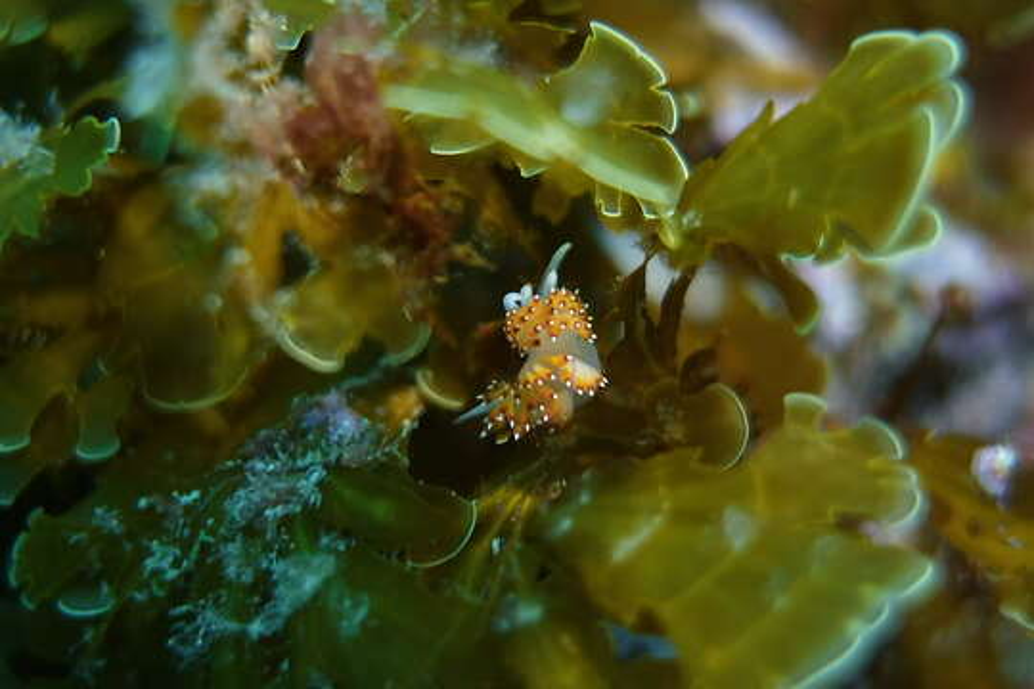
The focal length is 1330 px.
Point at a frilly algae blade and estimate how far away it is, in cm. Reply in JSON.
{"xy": [560, 117], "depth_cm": 8.8}
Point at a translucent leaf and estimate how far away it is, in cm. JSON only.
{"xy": [833, 161], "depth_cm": 8.3}
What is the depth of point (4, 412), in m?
0.098
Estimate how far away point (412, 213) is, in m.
0.096
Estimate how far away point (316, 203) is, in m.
0.096
